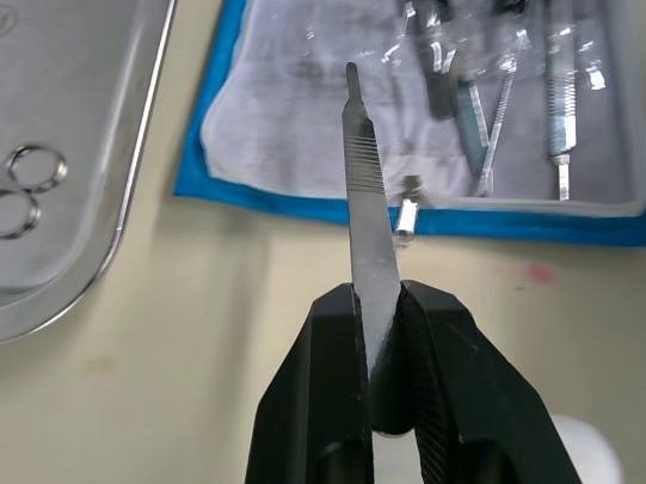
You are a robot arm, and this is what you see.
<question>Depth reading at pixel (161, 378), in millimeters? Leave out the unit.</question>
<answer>158</answer>
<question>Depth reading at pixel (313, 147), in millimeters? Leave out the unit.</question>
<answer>176</answer>
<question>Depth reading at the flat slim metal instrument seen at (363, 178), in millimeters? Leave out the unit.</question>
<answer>119</answer>
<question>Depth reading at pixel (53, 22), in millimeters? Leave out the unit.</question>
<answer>222</answer>
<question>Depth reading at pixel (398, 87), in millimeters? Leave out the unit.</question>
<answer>184</answer>
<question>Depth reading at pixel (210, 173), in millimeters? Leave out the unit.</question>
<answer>175</answer>
